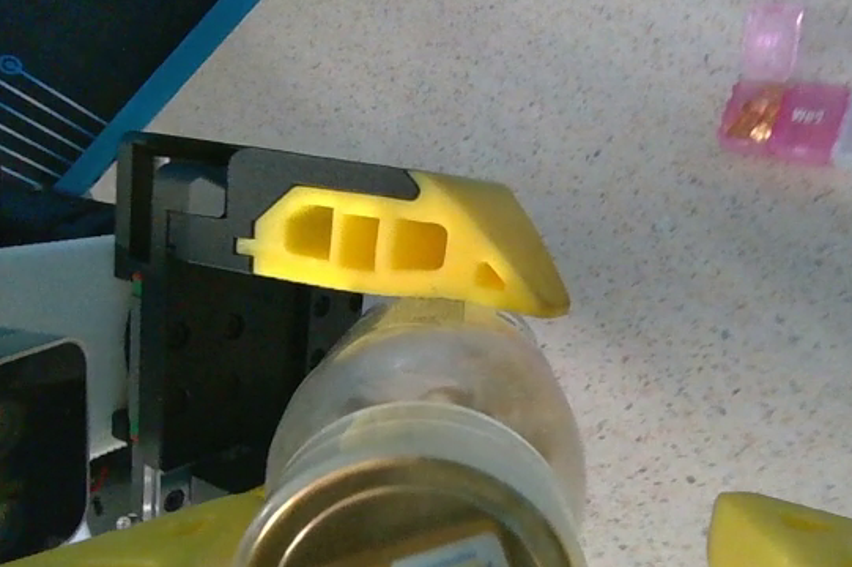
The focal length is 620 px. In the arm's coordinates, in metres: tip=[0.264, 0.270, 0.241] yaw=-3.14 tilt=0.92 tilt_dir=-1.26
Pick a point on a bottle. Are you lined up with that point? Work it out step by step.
Bottle: pixel (410, 542)
Going straight down, the gripper lands at: (490, 525)
Gap right in the picture ~ 0.003 m
Gap up in the picture ~ -0.003 m
Picture right, in the arm's axes = (cos(yaw), sin(yaw)) = (cos(-3.14), sin(-3.14)) = (-1.000, -0.002)
Picture up, in the arm's axes = (-sin(yaw), cos(yaw)) = (0.002, -1.000)
Move = gap right * picture right + gap up * picture up = 0.003 * (-1.000, -0.002) + (-0.003) * (0.002, -1.000) = (-0.003, 0.003) m
New position = tip + move = (0.264, 0.270) + (-0.003, 0.003) = (0.261, 0.273) m
Length of the move = sqrt((-0.003)**2 + 0.003**2) = 0.004 m
Lined up (within 0.02 m)? 0.004 < 0.02, so yes
